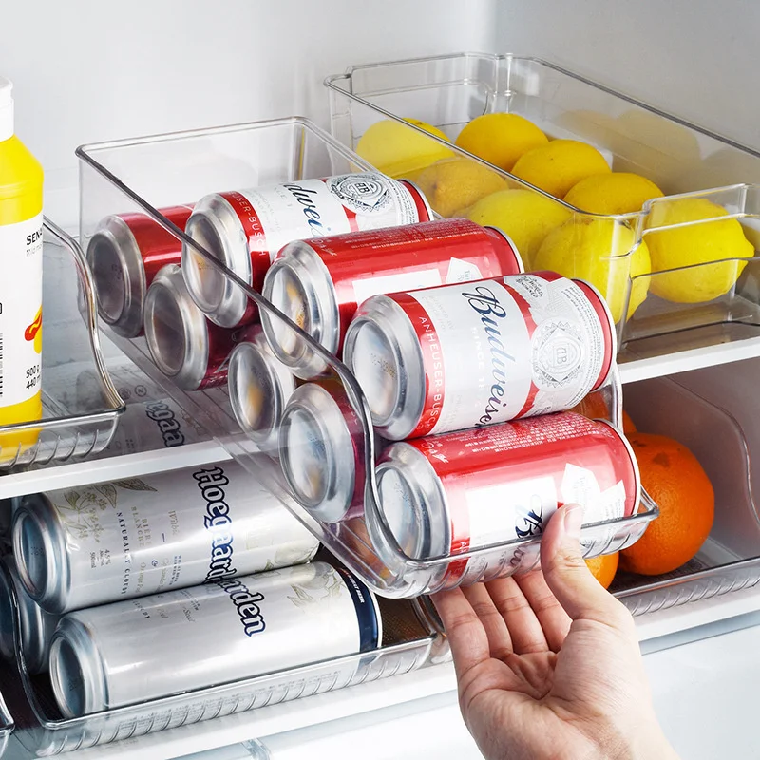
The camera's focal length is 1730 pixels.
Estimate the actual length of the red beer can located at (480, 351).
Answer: Roughly 11.5 centimeters
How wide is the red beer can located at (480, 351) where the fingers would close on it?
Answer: Roughly 6.2 centimeters
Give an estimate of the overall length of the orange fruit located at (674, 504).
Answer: Roughly 7.6 centimeters
